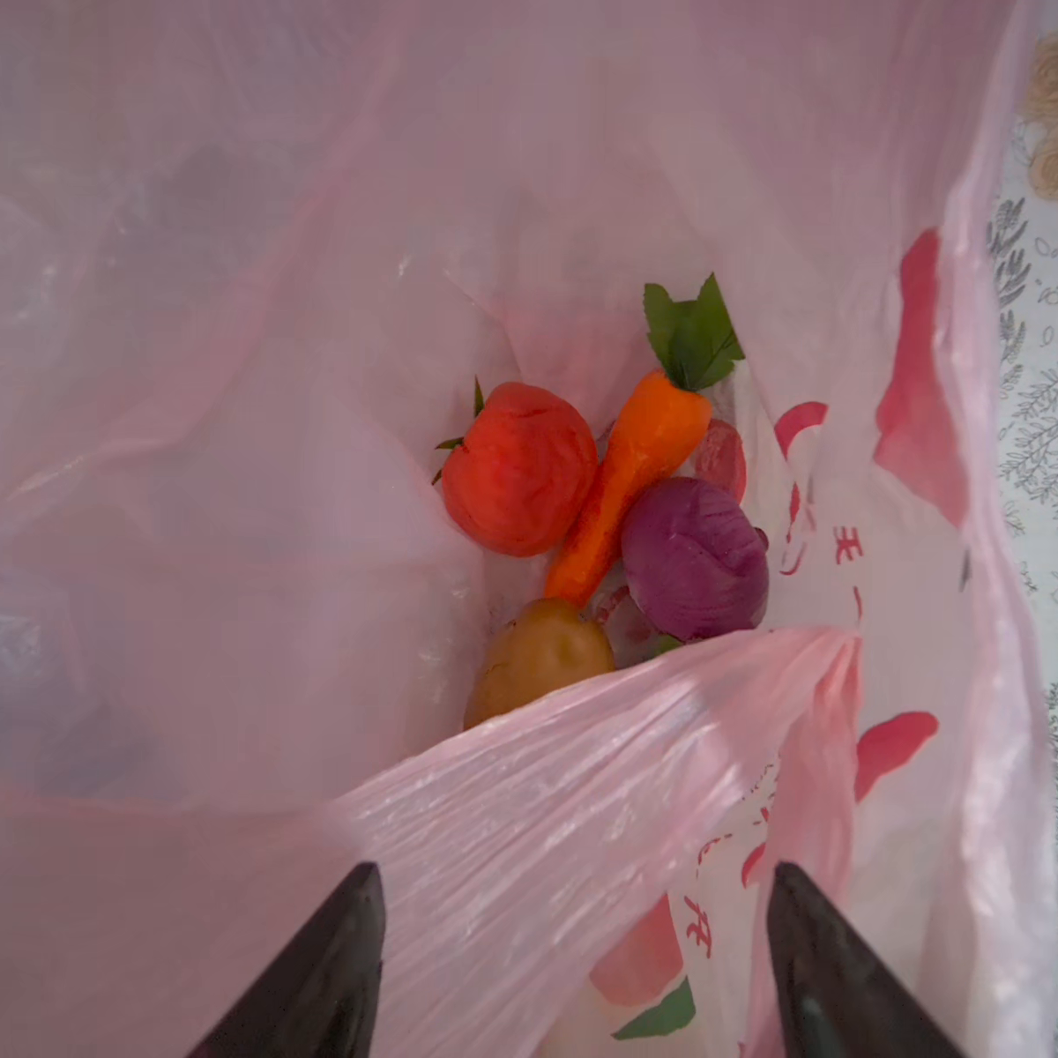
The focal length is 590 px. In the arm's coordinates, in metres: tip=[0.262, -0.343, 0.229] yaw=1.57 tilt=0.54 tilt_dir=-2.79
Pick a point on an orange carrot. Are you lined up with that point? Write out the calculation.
Orange carrot: pixel (629, 476)
Spot straight below the gripper: (658, 673)
Error right in the picture ≈ -0.008 m
Error up in the picture ≈ 0.089 m
Picture right, in the arm's axes = (cos(yaw), sin(yaw)) = (cos(1.57), sin(1.57)) = (0.001, 1.000)
Picture up, in the arm's axes = (-sin(yaw), cos(yaw)) = (-1.000, 0.001)
Move = error right × picture right + error up × picture up = -0.008 × (0.001, 1.000) + 0.089 × (-1.000, 0.001) = (-0.089, -0.008) m
New position = tip + move = (0.262, -0.343) + (-0.089, -0.008) = (0.173, -0.351) m
Distance to move = √((-0.089)² + (-0.008)²) = 0.089 m
Lined up (within 0.02 m)? 0.089 ≥ 0.02, so no
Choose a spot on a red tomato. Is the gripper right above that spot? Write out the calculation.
Red tomato: pixel (519, 480)
Spot straight below the gripper: (658, 673)
Error right in the picture ≈ -0.054 m
Error up in the picture ≈ 0.087 m
Picture right, in the arm's axes = (cos(yaw), sin(yaw)) = (cos(1.57), sin(1.57)) = (0.001, 1.000)
Picture up, in the arm's axes = (-sin(yaw), cos(yaw)) = (-1.000, 0.001)
Move = error right × picture right + error up × picture up = -0.054 × (0.001, 1.000) + 0.087 × (-1.000, 0.001) = (-0.087, -0.054) m
New position = tip + move = (0.262, -0.343) + (-0.087, -0.054) = (0.175, -0.397) m
Distance to move = √((-0.087)² + (-0.054)²) = 0.102 m
Lined up (within 0.02 m)? 0.102 ≥ 0.02, so no
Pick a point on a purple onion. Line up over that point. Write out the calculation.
Purple onion: pixel (698, 558)
Spot straight below the gripper: (658, 673)
Error right in the picture ≈ 0.021 m
Error up in the picture ≈ 0.054 m
Picture right, in the arm's axes = (cos(yaw), sin(yaw)) = (cos(1.57), sin(1.57)) = (0.001, 1.000)
Picture up, in the arm's axes = (-sin(yaw), cos(yaw)) = (-1.000, 0.001)
Move = error right × picture right + error up × picture up = 0.021 × (0.001, 1.000) + 0.054 × (-1.000, 0.001) = (-0.054, 0.021) m
New position = tip + move = (0.262, -0.343) + (-0.054, 0.021) = (0.208, -0.322) m
Distance to move = √((-0.054)² + 0.021²) = 0.058 m
Lined up already (within 0.02 m)? 0.058 ≥ 0.02, so no
